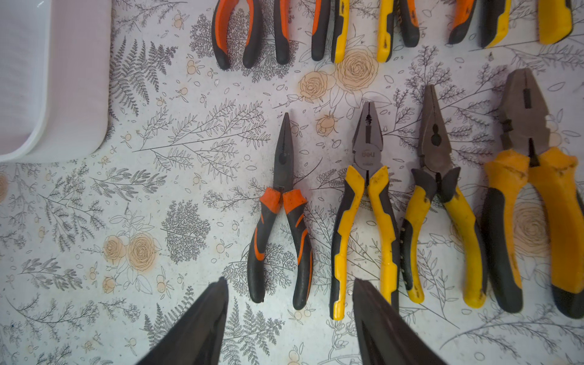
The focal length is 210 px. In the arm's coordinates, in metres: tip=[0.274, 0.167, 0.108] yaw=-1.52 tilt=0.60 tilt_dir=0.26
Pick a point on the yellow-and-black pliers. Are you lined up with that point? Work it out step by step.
Yellow-and-black pliers: at (384, 220)
Where the gripper would land if lowered vertically: (301, 255)
Gap right in the picture ~ 0.067 m
Gap up in the picture ~ 0.029 m
Picture right, in the arm's axes = (cos(yaw), sin(yaw)) = (cos(-1.52), sin(-1.52)) = (0.051, -0.999)
Picture up, in the arm's axes = (-sin(yaw), cos(yaw)) = (0.999, 0.051)
Move = gap right * picture right + gap up * picture up = 0.067 * (0.051, -0.999) + 0.029 * (0.999, 0.051) = (0.032, -0.065) m
Goal = tip + move = (0.274, 0.167) + (0.032, -0.065) = (0.306, 0.102) m
Distance to move = sqrt(0.032**2 + (-0.065)**2) = 0.072 m
Lined up (within 0.02 m)? 0.072 >= 0.02, so no
